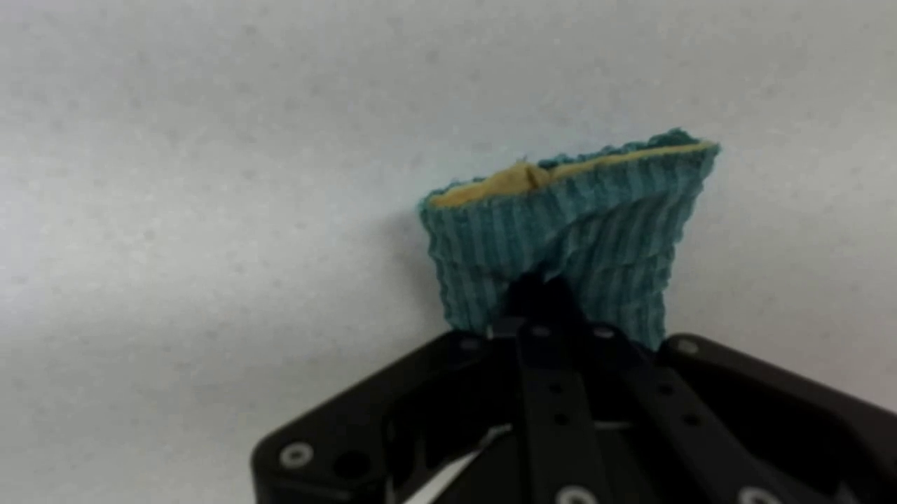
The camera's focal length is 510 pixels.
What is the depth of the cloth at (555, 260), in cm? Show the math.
True size ≈ 7.4 cm
Endpoints: (440, 284), (681, 234)
Apparent size = √((681 - 440)² + (284 - 234)²) = 246 px
Depth = focal length × true size / apparent size = 510 × 7.4 / 246 = 15.3 cm
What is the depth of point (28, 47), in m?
0.13
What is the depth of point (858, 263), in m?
0.19
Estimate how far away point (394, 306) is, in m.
0.18
